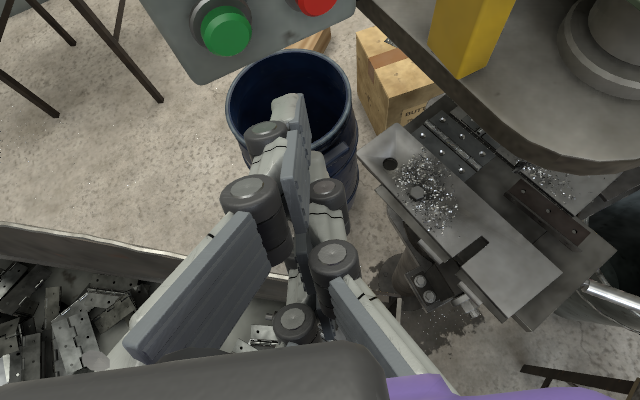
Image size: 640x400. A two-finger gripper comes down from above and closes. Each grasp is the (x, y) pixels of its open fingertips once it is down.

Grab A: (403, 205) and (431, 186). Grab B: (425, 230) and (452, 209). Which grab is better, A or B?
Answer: A

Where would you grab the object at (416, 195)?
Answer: [[398, 187], [436, 201]]

